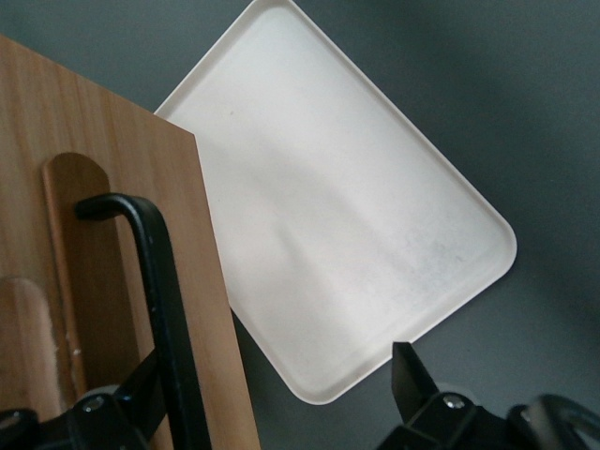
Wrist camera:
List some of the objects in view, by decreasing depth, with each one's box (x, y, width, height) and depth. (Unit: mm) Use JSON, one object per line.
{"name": "white rectangular tray", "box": [157, 0, 360, 404], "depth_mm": 372}
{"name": "wooden box with handle", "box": [0, 37, 260, 413], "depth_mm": 128}

